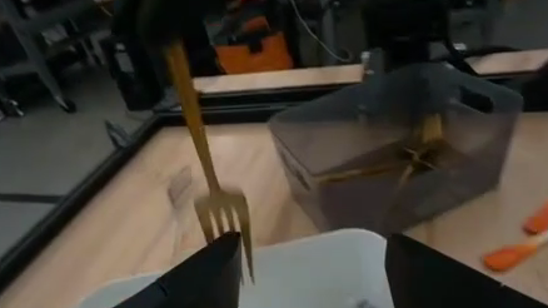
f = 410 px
**Question:** From the jaws, how far left or right is the handle located at (x=174, y=54) in centimetres? Just the number. Positive means right.
**Answer:** -4.8

**Question:** The handle located at (x=174, y=54): still ahead of the fingertips after they advance 10 centimeters in the direction they face?
**Answer:** No.

**Question:** Tell me whether the handle located at (x=174, y=54) is above or below the gripper axis in the wrist view, and how far. [centimetres] Just the number. Positive means up.
**Answer:** 5.0

**Question:** The white tray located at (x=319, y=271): still ahead of the fingertips after they advance 20 centimeters in the direction they face?
**Answer:** No.

